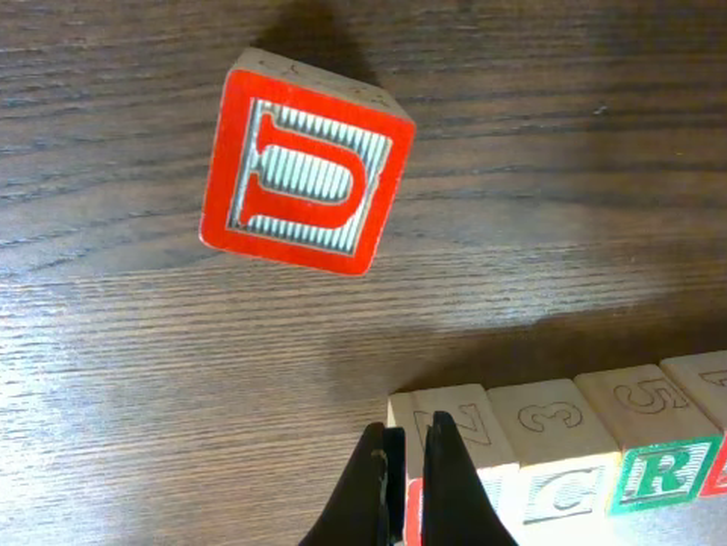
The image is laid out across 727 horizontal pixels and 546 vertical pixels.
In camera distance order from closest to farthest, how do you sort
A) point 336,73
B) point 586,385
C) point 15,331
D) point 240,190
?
point 240,190 < point 336,73 < point 15,331 < point 586,385

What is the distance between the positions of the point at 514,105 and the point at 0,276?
0.404 feet

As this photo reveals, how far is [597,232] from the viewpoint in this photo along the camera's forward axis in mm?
129

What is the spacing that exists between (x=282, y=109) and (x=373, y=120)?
0.014 metres

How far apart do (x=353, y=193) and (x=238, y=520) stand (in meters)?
0.136

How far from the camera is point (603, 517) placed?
143 millimetres

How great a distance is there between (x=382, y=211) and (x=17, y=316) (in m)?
0.096

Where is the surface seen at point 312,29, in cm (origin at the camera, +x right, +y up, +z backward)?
(-1.0, 4.8, -9.8)

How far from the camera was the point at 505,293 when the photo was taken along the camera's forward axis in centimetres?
13.5

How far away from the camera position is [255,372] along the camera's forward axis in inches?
5.46

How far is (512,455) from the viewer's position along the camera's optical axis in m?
0.127

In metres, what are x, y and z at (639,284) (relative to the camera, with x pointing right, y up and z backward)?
(0.081, -0.003, -0.139)

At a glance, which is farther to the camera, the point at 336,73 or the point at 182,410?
the point at 182,410

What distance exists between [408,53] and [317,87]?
0.032m

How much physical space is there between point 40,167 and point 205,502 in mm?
113

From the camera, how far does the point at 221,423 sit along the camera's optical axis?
0.146 metres

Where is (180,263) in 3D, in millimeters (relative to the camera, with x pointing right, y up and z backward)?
(-43, 2, -120)

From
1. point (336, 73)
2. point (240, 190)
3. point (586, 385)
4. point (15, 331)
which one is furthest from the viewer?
point (586, 385)

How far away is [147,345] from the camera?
13.0 cm

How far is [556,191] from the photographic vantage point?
12.1 cm

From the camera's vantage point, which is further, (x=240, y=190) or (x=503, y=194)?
(x=503, y=194)

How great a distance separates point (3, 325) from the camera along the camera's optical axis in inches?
4.84
